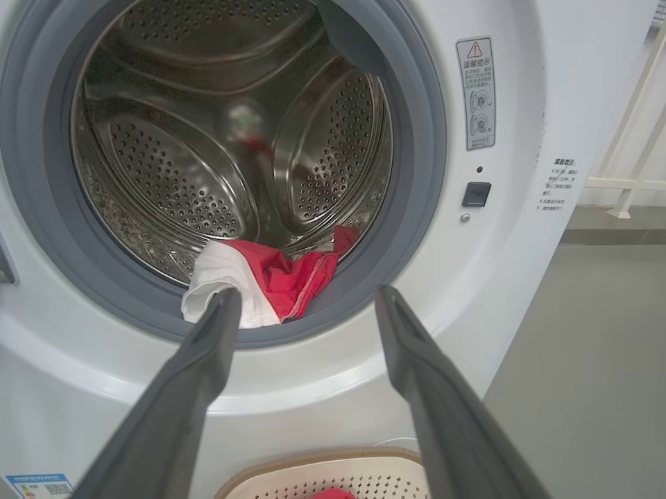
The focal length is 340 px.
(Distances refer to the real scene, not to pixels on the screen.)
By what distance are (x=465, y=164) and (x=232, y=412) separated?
1.142ft

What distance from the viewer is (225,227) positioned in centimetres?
67.4

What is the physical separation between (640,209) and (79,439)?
2301 mm

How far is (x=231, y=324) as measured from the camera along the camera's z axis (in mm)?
92

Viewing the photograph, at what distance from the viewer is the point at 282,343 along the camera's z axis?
13.92 inches

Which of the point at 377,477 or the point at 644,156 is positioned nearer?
the point at 377,477

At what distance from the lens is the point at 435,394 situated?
68 mm

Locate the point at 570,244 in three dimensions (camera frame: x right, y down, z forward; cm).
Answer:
(99.1, -1.6, 147.0)

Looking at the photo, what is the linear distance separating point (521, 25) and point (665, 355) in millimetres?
1066

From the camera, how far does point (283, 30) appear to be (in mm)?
521

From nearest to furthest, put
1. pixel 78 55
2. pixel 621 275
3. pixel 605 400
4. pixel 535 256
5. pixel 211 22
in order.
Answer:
pixel 78 55, pixel 535 256, pixel 211 22, pixel 605 400, pixel 621 275

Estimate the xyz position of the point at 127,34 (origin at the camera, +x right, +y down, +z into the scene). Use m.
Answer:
(-0.314, -0.330, 0.500)

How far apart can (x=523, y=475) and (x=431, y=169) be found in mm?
271

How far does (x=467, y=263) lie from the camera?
0.357 metres

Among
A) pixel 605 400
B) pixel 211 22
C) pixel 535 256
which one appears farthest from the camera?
pixel 605 400

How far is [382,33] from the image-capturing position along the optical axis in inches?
9.57

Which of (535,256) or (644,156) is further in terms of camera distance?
(644,156)

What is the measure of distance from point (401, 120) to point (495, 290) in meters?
0.201

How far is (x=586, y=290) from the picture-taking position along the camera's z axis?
1157mm

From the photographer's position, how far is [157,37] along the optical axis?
51.0 centimetres

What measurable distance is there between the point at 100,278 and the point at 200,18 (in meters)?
0.438

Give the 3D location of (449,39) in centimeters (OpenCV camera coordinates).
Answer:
(8.5, -15.2, 25.7)

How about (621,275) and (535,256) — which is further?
(621,275)
